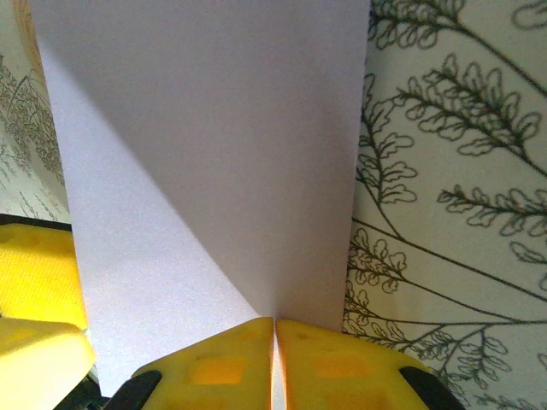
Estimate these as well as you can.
Operator: Looking at the image, is the paper at column 214, row 154 situated on the gripper's left or right?
Robot: left
